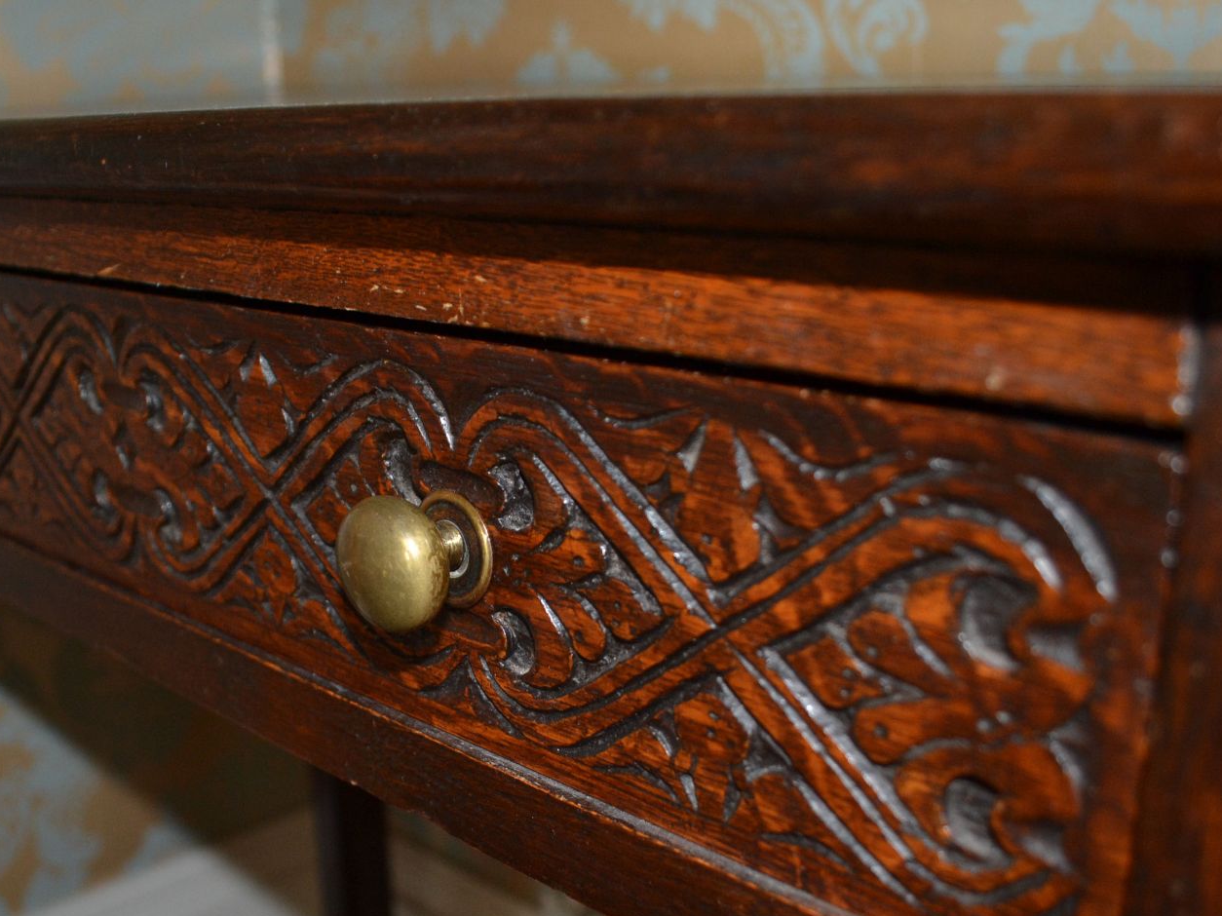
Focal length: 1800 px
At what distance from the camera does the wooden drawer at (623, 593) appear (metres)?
around 0.431m
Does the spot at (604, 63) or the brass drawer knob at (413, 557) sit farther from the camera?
the spot at (604, 63)
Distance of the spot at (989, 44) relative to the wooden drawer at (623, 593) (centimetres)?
around 43.2cm
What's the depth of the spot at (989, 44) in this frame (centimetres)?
around 75.2cm
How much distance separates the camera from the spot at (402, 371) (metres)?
around 0.466m
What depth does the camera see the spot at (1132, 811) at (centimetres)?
around 35.0cm
